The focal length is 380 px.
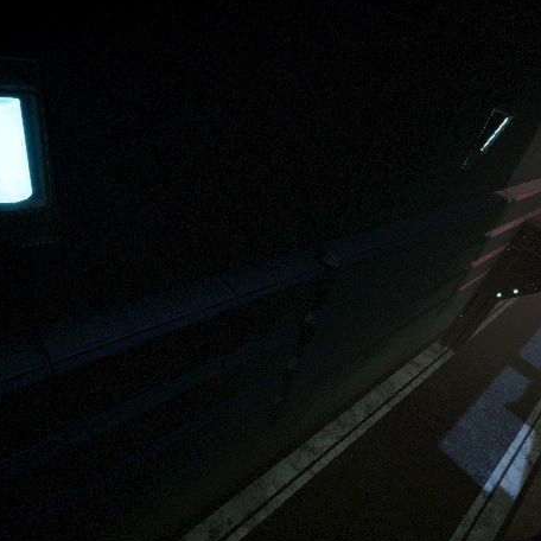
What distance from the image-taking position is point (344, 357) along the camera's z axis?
659 centimetres

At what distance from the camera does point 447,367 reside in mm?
11927

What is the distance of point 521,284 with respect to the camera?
1055cm

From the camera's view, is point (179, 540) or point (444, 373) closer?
point (179, 540)

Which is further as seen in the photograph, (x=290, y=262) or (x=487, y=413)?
(x=487, y=413)

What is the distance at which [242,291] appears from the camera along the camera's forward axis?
11.5 ft

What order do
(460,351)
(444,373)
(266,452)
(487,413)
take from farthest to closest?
(460,351) → (444,373) → (487,413) → (266,452)

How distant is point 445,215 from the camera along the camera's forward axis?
242 inches

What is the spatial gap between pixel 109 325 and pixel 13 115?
157 centimetres

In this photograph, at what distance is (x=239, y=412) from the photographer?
4.92 meters

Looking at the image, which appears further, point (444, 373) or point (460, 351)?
point (460, 351)

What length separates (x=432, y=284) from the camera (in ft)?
24.8

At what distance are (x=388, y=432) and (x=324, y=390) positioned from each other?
3752 millimetres

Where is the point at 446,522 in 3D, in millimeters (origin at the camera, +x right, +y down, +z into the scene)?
(3949, 5642, 7863)

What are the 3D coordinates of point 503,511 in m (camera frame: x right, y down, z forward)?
(5.58, 5.77, 8.33)

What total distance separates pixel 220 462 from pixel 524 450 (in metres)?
9.24

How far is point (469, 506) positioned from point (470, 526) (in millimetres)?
469

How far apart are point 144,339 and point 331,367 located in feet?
13.8

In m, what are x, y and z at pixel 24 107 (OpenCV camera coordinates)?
(-1.04, -0.68, 1.74)

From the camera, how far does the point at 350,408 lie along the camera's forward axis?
984 centimetres

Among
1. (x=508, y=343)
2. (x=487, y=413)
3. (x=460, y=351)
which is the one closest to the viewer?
(x=487, y=413)

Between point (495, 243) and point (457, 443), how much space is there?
5372mm

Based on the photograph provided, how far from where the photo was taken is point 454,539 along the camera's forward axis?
761 centimetres
